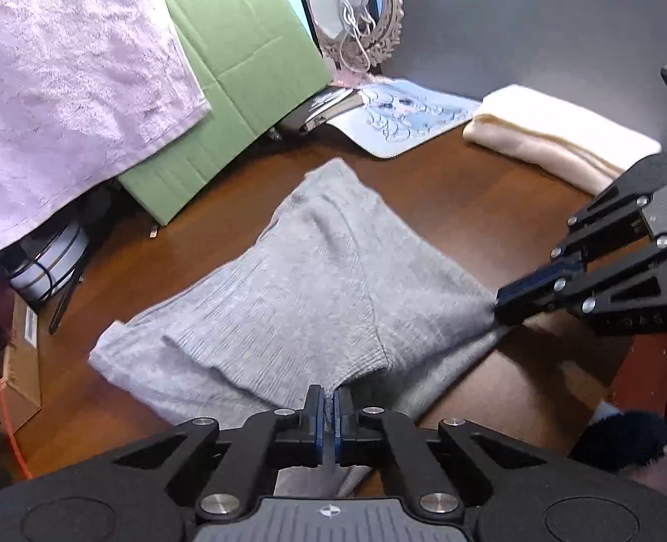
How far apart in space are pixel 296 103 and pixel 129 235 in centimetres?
27.0

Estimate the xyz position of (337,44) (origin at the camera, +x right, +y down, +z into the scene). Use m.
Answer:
(0.007, -0.372, 0.527)

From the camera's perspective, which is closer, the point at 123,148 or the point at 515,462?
the point at 515,462

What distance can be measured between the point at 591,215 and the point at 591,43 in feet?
0.97

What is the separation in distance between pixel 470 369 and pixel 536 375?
0.04 metres

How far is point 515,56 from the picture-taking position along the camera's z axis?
38.5 cm

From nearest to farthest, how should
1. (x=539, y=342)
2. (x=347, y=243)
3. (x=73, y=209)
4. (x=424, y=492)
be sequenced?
1. (x=424, y=492)
2. (x=539, y=342)
3. (x=347, y=243)
4. (x=73, y=209)

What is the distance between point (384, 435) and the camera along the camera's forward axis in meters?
0.09

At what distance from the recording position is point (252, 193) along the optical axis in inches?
15.93

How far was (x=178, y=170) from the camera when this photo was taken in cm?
38.8

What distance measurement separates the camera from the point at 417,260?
0.25 meters

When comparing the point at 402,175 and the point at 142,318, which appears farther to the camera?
the point at 402,175

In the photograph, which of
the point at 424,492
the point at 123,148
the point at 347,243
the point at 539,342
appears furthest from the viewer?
the point at 123,148

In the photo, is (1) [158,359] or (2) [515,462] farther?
(1) [158,359]

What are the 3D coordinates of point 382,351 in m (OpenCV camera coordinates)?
(0.025, 0.041, 0.185)

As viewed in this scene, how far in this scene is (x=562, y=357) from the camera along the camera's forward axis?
0.19 m

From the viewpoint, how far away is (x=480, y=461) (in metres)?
0.07

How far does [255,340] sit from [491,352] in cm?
14.6

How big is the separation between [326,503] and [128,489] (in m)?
0.04

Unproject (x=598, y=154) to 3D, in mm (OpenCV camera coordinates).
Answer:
(243, -115, 268)

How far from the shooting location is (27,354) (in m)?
0.28

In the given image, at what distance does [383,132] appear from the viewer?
0.42 m

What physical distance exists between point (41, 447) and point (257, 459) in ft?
0.95
